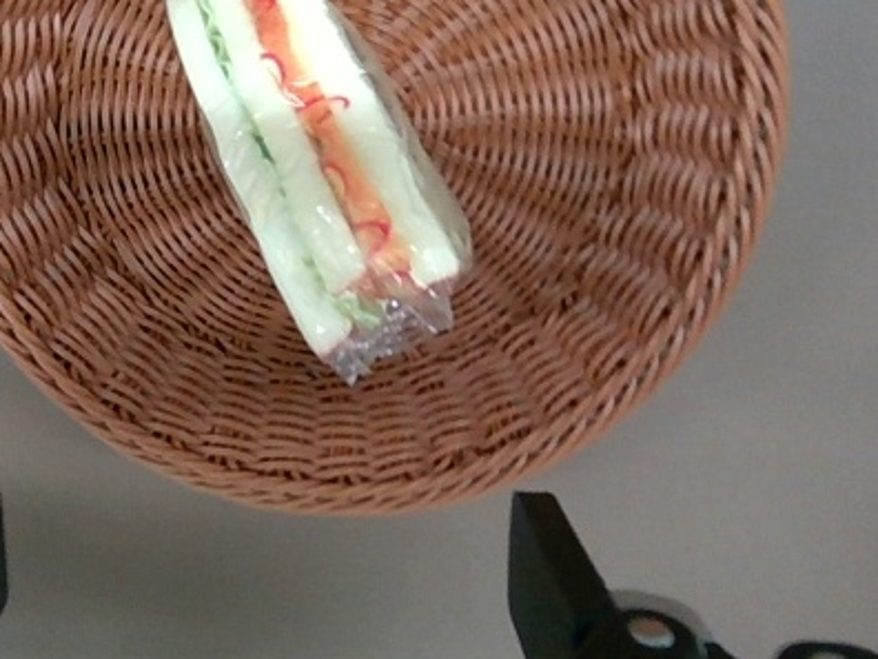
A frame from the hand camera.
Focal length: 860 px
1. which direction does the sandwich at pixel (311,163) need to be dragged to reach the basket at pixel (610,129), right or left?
Right
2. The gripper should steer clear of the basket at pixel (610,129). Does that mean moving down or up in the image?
Down
